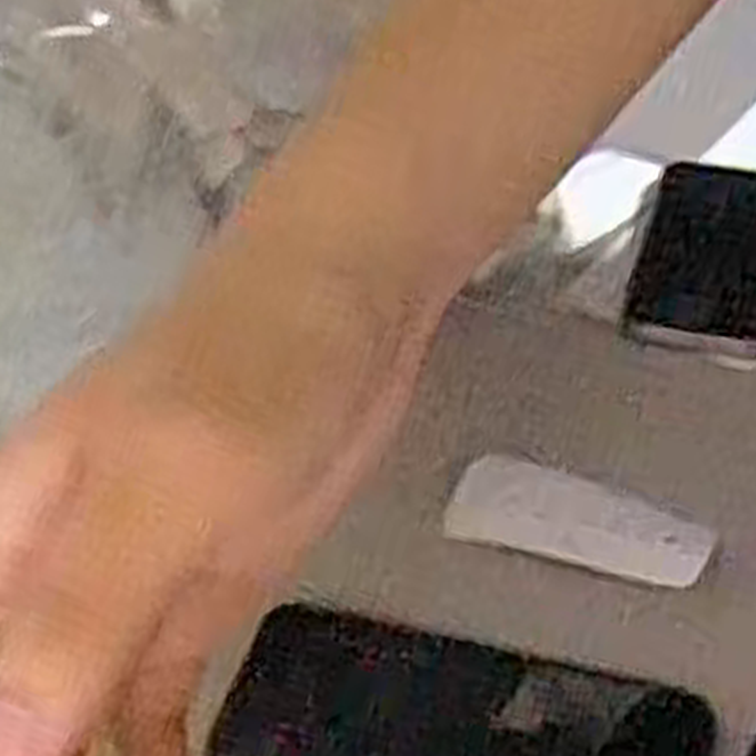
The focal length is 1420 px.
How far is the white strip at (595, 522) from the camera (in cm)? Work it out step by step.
Edges: (452, 491), (713, 556)
Real size ≈ 10.8 cm
Size in the image = √((713 - 452)² + (556 - 491)²) = 269 px
Depth = focal length × real size / size in the image = 1420 × 10.8 / 269 = 57.0 cm
